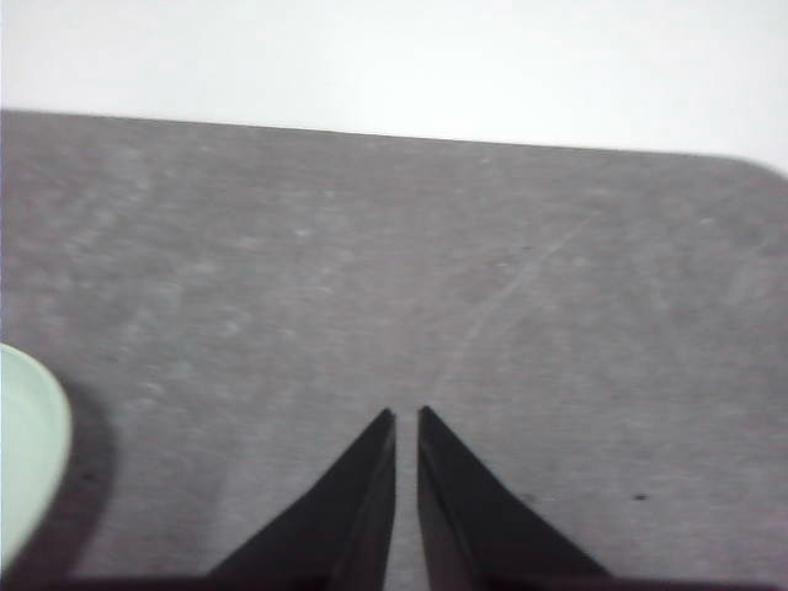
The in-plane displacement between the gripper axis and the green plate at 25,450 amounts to 0.17 metres left and 0.08 metres down.
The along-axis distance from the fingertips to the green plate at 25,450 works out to 0.10 metres.
